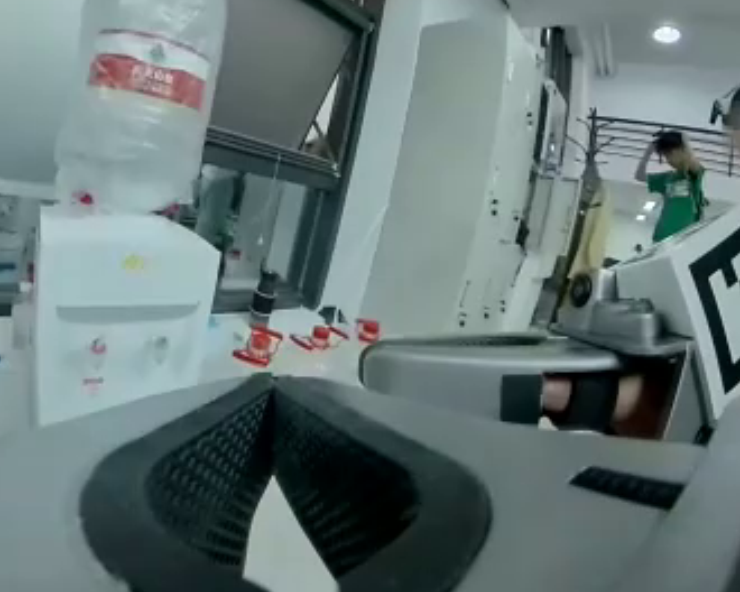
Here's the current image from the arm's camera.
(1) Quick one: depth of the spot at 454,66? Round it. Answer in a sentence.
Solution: From the lens, the spot at 454,66 is about 48 in away.
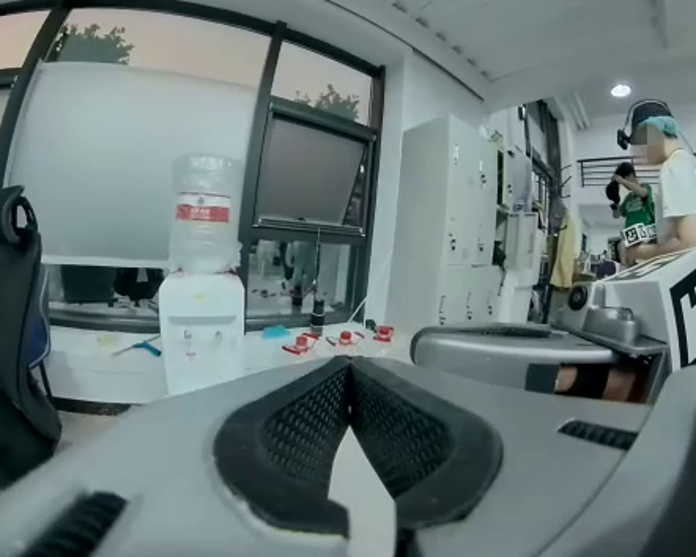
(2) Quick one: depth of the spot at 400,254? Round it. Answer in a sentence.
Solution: From the lens, the spot at 400,254 is about 60 in away.
